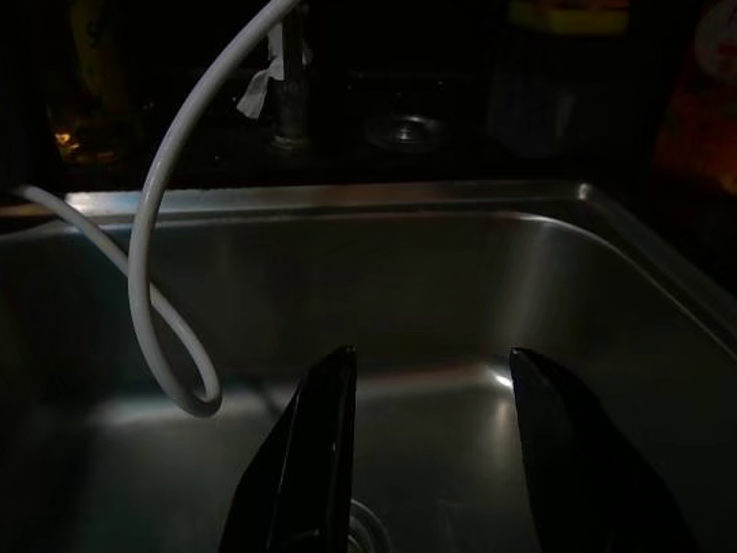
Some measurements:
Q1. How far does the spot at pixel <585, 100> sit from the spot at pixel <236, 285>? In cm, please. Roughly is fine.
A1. Approximately 35cm.

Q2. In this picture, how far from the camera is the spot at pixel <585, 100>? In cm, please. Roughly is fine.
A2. Approximately 49cm.

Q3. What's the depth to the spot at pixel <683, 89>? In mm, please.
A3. Approximately 454mm.

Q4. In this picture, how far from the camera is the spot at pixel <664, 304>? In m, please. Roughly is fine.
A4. Approximately 0.39m.

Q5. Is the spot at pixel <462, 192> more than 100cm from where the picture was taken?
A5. No.

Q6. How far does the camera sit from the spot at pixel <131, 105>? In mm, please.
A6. Approximately 455mm.

